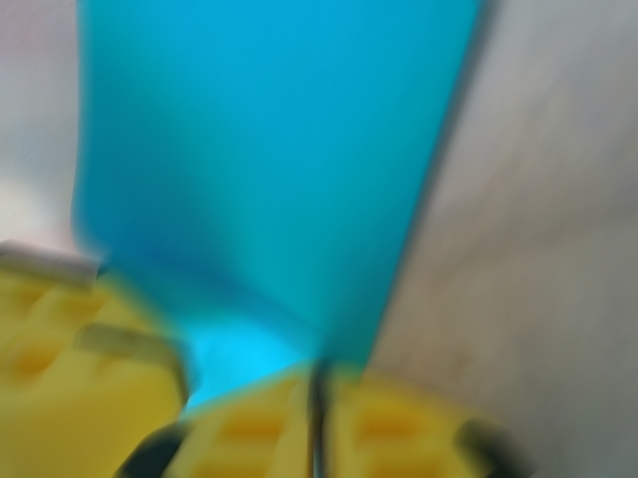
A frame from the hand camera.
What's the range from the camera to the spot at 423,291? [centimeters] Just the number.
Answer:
6.9
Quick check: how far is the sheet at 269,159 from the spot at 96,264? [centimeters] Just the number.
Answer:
10.6
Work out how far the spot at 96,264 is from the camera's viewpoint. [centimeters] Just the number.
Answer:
14.9
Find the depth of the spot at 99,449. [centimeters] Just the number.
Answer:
7.6
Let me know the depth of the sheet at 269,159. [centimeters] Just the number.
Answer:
7.9
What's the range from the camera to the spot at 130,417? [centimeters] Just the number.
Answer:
7.9
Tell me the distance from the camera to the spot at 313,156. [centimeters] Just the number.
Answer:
7.2
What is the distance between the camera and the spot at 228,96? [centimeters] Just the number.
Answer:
7.9
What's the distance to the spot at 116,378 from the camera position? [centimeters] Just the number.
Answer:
7.7
